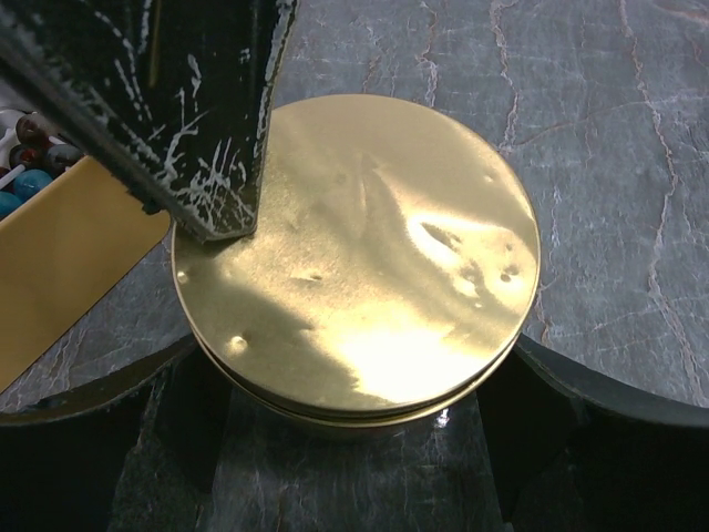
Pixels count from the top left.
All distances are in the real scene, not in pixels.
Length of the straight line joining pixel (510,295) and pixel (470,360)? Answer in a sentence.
The distance is about 17 millimetres.
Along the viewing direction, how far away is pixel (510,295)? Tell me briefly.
89 millimetres or so.
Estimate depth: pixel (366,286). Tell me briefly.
89 millimetres.
